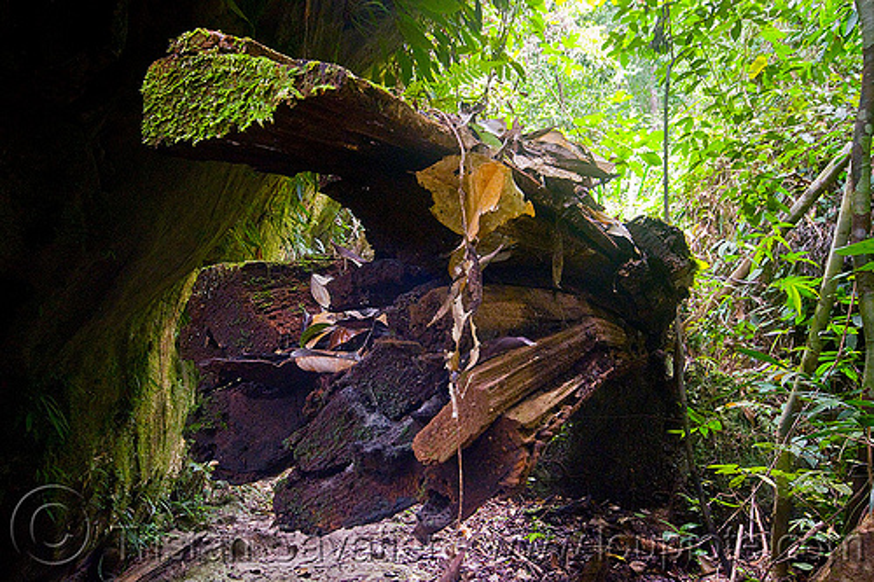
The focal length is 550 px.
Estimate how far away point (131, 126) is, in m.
1.510
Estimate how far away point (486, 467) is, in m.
1.282
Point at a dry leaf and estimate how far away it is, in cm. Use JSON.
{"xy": [478, 194], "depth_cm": 115.0}
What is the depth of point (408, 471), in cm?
130.2
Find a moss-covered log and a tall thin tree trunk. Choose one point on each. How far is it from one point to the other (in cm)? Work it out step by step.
Moss-covered log: pixel (406, 355), depth ~ 138.9 cm
Tall thin tree trunk: pixel (796, 387), depth ~ 157.1 cm
Difference across the image ~ 110.2 cm
Depth difference = 157.1 - 138.9 = 18.2 cm
Total distance = sqrt(difference across the image**2 + depth difference**2) = sqrt(110.2**2 + 18.2**2) = 111.7 cm
